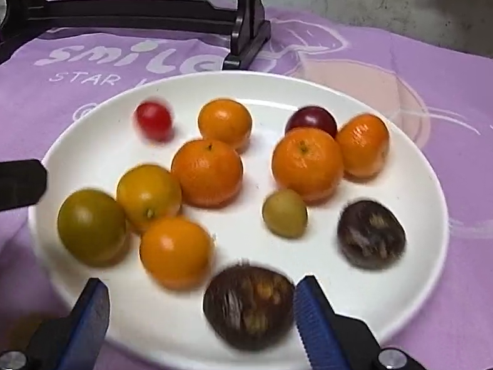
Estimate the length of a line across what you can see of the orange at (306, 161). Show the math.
True size ≈ 4.5 cm
Edge pixels: (277, 143), (339, 181)
Apparent size = √((339 - 277)² + (181 - 143)²) = 73 px
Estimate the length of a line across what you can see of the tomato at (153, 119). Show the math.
True size ≈ 2.9 cm
Edge pixels: (153, 101), (153, 139)
Apparent size = 139 - 101 = 38 px
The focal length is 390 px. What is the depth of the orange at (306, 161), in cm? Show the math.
Distance = focal length × true size / apparent size = 390 × 4.5 / 73 = 24.0 cm
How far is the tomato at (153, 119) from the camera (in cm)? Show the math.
Distance = focal length × true size / apparent size = 390 × 2.9 / 38 = 29.8 cm
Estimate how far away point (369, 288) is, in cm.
19.1
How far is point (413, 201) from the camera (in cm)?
22.2
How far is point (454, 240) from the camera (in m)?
0.208
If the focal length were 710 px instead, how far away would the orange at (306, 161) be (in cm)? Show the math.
Distance = focal length × true size / apparent size = 710 × 4.5 / 73 = 43.8 cm
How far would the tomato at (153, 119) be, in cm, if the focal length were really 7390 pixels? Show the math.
Distance = focal length × true size / apparent size = 7390 × 2.9 / 38 = 564.0 cm
